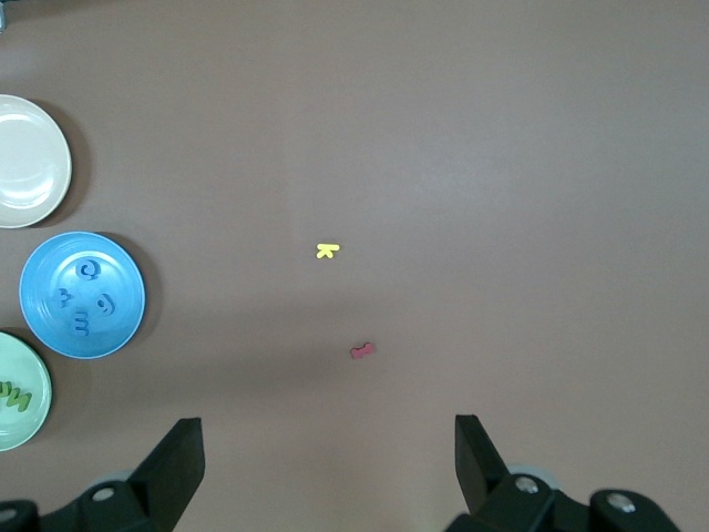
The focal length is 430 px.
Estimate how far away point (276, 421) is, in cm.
68.7
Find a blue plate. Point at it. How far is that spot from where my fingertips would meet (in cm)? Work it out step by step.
Where the fingertips would meet: at (328, 424), depth ≈ 16.4 cm
Blue plate: at (82, 288), depth ≈ 67.5 cm
Forward = object depth − fingertip depth = 67.5 − 16.4 = 51.1 cm
Right of the fingertips ≈ -42.5 cm
Down from the fingertips ≈ -2.7 cm
Distance = √(forward² + right² + down²) = √(51.1² + (-42.5)² + (-2.7)²) = 66.5 cm
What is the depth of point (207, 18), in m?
0.64
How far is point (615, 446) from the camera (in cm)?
66.8
